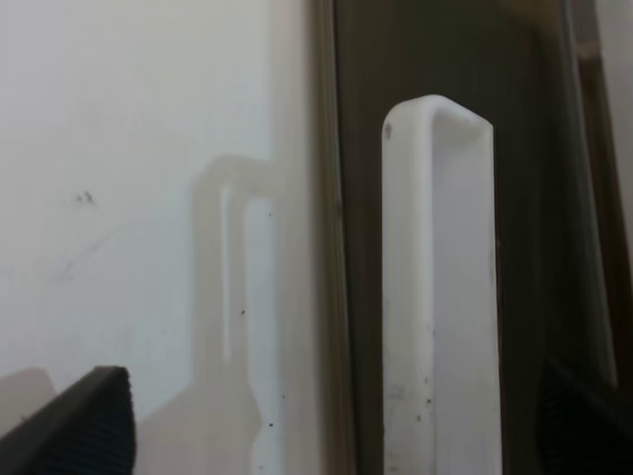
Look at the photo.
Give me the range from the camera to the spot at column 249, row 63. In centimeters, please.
18.7
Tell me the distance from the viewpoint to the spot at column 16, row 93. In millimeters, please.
135
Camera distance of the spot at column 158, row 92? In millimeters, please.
162
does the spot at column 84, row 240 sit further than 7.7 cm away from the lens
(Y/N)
Y.
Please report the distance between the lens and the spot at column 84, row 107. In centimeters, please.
14.6
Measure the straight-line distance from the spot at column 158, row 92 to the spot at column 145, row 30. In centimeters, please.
1.7
